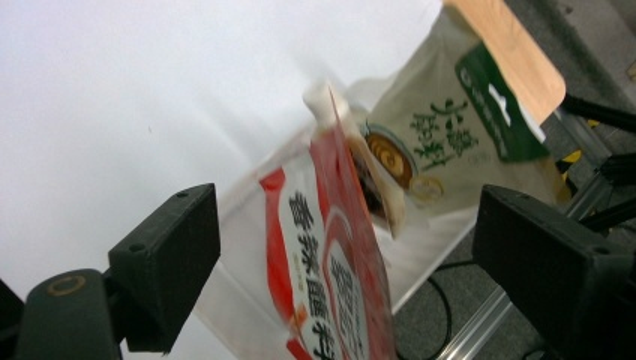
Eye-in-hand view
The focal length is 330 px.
The estimated depth of the beige pouch located at (450, 128) from the camera is 24 cm.
Depth comparison of point (600, 299) and point (126, 126): the farther is point (126, 126).
Point (393, 173) sits 29 cm from the camera.
In this image, the depth of point (42, 84) is roughly 28 cm.
The camera is separated from point (614, 137) by 115 cm.
Point (18, 63) sits 28 cm from the camera.
As far as I can tell, point (26, 161) is 27 cm from the camera.
